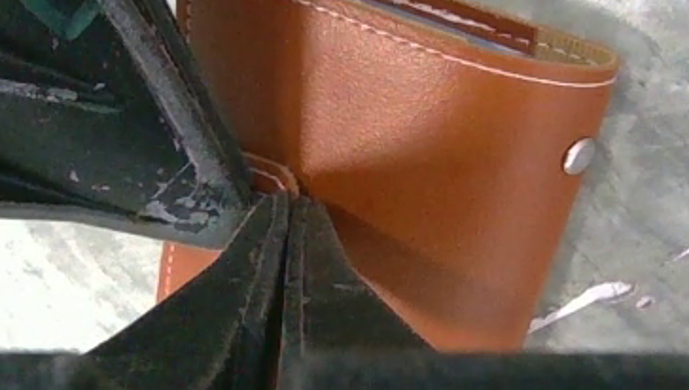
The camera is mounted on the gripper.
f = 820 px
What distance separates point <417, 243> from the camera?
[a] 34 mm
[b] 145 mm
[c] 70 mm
b
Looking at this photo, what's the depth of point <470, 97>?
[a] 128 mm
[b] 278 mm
a
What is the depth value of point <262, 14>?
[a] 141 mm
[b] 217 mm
a
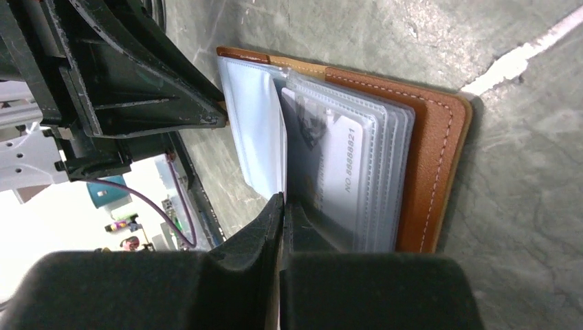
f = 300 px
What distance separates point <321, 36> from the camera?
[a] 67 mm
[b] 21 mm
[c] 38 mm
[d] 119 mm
d
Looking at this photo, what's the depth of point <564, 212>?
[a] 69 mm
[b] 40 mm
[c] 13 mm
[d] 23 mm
a
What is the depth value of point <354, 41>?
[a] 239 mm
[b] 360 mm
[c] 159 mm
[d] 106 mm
d
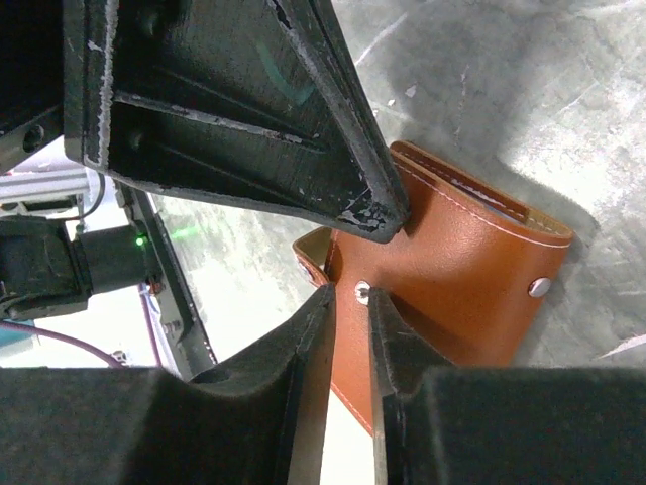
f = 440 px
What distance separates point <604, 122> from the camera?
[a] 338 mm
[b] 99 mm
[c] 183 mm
b
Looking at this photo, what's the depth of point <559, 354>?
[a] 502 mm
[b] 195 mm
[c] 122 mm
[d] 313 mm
c
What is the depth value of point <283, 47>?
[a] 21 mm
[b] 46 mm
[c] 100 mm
c
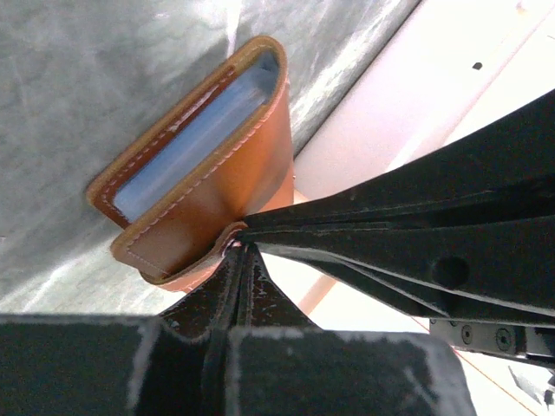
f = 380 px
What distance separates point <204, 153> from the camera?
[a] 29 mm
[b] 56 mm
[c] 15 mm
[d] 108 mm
d
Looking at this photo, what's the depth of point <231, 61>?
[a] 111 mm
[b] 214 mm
a
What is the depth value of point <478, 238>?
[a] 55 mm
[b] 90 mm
b
